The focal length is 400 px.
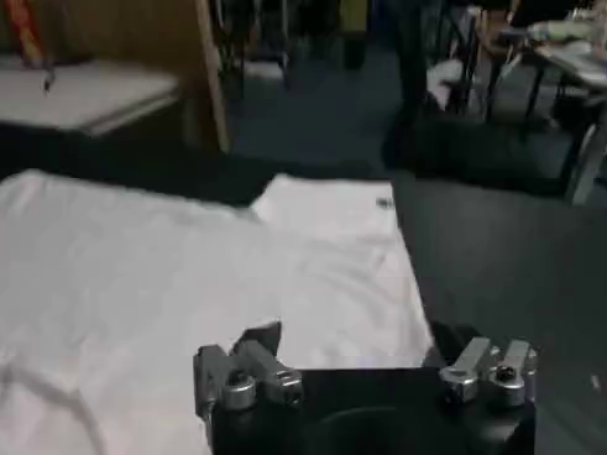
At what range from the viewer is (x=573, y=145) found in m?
2.177

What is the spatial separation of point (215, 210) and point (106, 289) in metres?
0.177

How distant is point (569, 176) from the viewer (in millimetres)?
2251

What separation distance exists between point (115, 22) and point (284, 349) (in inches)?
61.83

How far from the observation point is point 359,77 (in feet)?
15.856

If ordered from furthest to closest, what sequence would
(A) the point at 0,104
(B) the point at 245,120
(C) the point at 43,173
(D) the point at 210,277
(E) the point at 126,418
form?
1. (B) the point at 245,120
2. (A) the point at 0,104
3. (C) the point at 43,173
4. (D) the point at 210,277
5. (E) the point at 126,418

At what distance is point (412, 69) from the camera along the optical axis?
153.2 centimetres

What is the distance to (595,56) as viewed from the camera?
5.225 ft

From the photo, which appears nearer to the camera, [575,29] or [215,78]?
[215,78]

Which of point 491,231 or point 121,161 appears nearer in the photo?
point 491,231

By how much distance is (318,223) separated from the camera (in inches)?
20.74

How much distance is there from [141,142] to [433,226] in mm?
559

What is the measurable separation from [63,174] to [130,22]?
43.00 inches

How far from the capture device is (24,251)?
484 mm

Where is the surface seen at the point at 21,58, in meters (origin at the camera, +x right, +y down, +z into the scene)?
(-0.920, -0.553, 1.403)

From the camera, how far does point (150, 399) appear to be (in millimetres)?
317

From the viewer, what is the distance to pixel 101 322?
388mm

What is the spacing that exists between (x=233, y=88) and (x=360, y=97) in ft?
4.367

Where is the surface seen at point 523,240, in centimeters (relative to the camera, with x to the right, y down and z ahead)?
(28.0, 1.6, 48.7)

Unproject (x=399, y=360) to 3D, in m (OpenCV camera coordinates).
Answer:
(0.083, 0.114, 0.339)

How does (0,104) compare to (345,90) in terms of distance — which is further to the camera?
(345,90)

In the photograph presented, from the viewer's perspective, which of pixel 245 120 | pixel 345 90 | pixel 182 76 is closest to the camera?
pixel 182 76

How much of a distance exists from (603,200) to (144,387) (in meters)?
2.682
